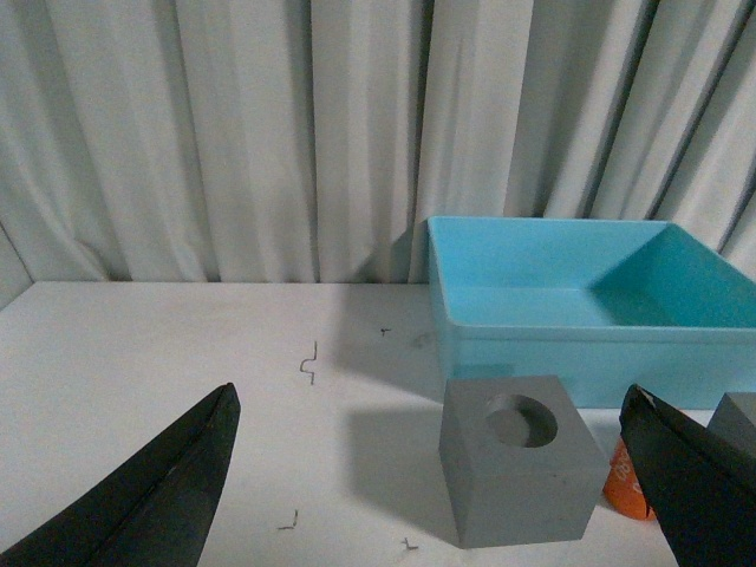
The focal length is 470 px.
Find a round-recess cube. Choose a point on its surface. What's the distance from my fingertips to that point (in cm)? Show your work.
Where the fingertips would meet: pixel (419, 389), depth ≈ 10.2 cm
Round-recess cube: pixel (519, 474), depth ≈ 29.0 cm
Forward = object depth - fingertip depth = 29.0 - 10.2 = 18.8 cm
Right of the fingertips ≈ 7.9 cm
Down from the fingertips ≈ 9.2 cm
Distance = √(forward² + right² + down²) = √(18.8² + 7.9² + 9.2²) = 22.4 cm
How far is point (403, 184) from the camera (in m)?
0.562
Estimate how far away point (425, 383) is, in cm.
48.0
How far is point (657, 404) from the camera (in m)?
0.091
